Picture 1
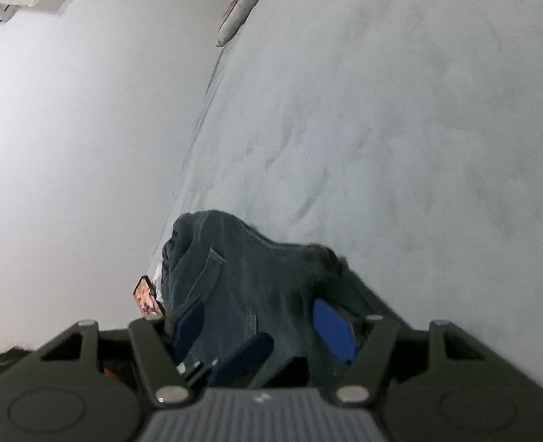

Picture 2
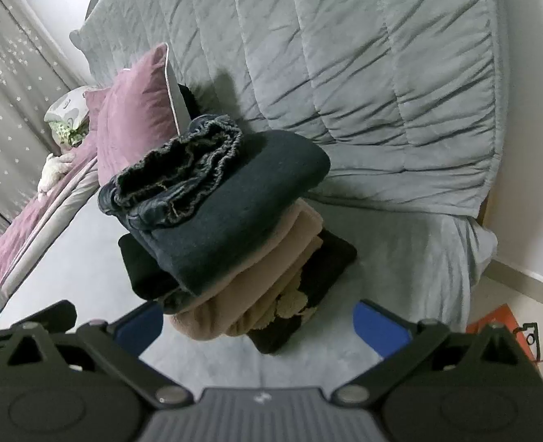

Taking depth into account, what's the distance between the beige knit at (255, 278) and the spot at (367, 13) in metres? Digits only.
0.33

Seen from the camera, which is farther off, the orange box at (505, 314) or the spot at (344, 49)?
orange box at (505, 314)

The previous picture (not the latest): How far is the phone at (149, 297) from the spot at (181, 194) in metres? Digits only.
0.46

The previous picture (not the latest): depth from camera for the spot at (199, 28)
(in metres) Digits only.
1.64

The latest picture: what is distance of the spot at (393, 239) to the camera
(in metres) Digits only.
0.41

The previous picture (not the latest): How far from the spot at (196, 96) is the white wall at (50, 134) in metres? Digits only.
0.88

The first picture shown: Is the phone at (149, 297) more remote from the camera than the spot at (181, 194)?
No

